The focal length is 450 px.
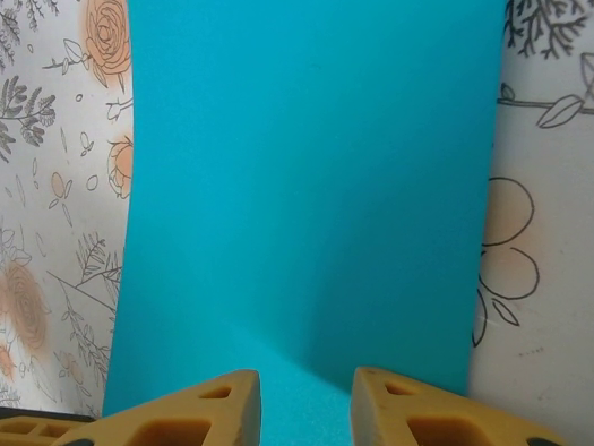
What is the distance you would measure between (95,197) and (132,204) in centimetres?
2.6

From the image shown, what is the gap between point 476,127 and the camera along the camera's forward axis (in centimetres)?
7.0

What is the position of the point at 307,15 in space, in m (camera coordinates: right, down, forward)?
(0.002, -0.040, 0.086)

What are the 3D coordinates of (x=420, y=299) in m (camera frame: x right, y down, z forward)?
(0.022, 0.014, 0.080)

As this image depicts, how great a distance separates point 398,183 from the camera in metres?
0.079

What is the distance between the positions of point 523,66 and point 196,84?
73 millimetres

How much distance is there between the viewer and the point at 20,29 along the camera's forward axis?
16.3 cm

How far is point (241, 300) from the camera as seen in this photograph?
11.0 centimetres

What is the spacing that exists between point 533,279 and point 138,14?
0.112 metres

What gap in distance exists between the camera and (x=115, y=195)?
0.141 metres

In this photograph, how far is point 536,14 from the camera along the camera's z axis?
0.063m

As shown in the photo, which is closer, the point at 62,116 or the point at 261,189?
the point at 261,189

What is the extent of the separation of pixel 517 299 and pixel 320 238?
0.038m

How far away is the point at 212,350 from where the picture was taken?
0.120 m

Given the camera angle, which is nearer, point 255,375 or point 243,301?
point 255,375

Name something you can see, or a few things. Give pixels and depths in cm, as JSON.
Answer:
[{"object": "paper", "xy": [307, 149], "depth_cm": 9.1}]

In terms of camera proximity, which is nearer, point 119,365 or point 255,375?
point 255,375

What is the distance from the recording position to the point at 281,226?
98 mm
